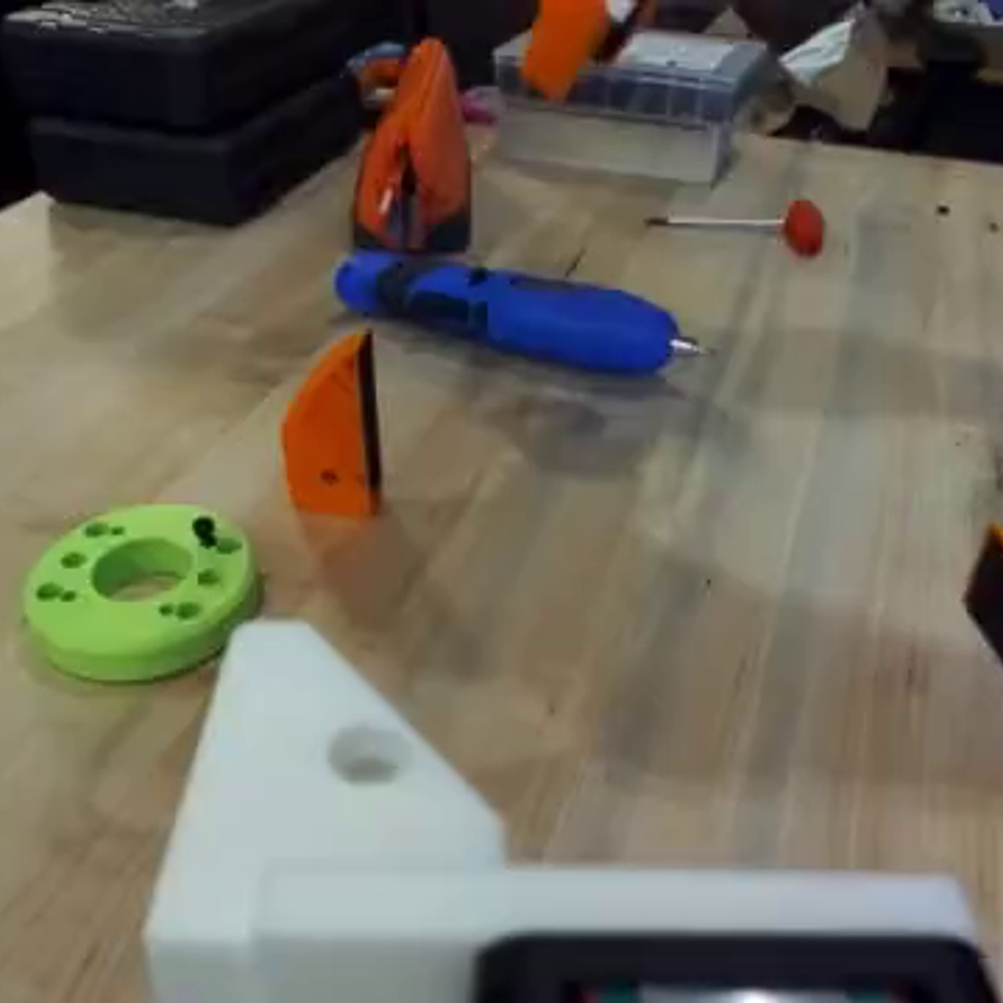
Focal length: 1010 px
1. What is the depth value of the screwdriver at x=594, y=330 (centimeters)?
54.3
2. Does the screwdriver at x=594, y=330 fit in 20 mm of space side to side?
No.
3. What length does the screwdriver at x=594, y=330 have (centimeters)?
21.6
